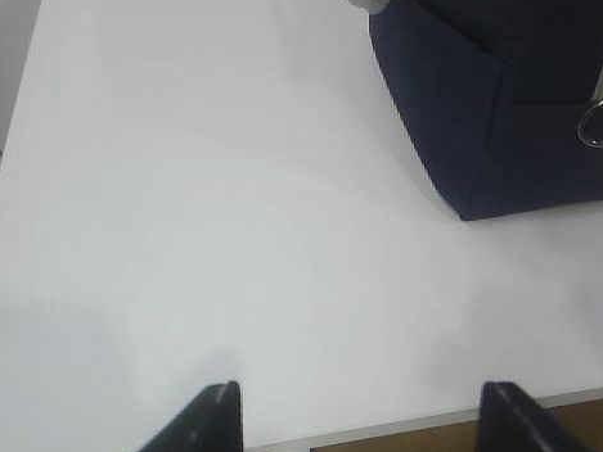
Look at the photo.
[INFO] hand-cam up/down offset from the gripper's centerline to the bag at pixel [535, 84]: up 1.4 inches
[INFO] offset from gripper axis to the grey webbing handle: right 0.4 inches, up 3.3 inches
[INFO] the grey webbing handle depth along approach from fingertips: 14.1 inches
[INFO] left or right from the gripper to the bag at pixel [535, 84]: right
